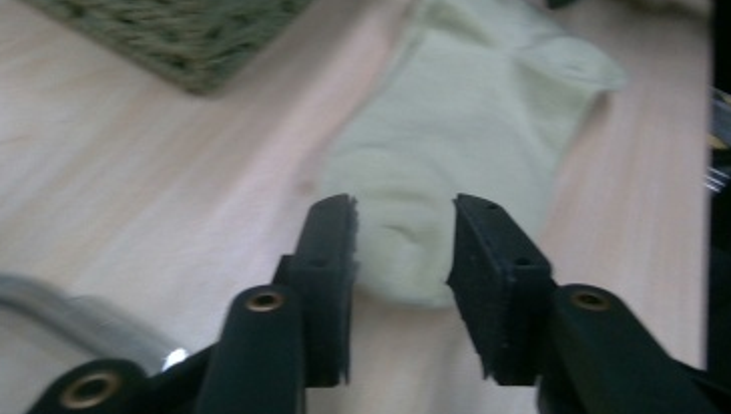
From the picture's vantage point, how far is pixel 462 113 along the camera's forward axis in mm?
179

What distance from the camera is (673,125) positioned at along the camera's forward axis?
21.6 centimetres

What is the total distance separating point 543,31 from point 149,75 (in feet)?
0.603

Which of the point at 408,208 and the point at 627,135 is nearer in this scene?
the point at 408,208

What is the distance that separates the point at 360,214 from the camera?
0.448ft

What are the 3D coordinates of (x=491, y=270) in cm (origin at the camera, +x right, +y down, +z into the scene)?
(2.3, 1.1, 7.9)

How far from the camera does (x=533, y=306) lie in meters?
0.075

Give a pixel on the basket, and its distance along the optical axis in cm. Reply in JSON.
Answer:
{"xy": [185, 13], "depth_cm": 13.2}

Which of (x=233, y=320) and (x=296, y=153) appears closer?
(x=233, y=320)

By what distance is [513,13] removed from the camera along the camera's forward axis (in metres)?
0.219

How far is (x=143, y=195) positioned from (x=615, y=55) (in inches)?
9.56

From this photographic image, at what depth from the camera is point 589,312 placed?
0.068 metres

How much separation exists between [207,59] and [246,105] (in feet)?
0.072

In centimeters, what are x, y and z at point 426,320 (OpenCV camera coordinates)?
(1.9, 3.5, 13.4)

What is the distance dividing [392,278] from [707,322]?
0.649 ft

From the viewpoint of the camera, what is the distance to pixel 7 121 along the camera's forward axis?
14.2 centimetres

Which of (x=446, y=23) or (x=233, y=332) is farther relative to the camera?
(x=446, y=23)

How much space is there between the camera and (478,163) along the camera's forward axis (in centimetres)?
16.7
